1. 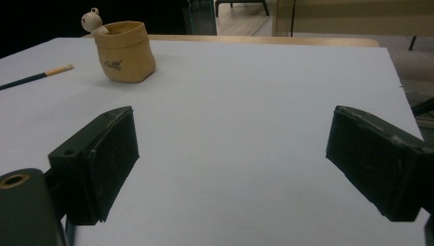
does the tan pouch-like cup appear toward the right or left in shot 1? Left
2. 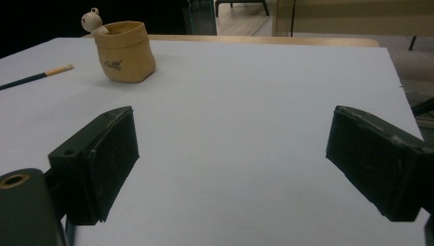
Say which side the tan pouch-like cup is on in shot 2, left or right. Left
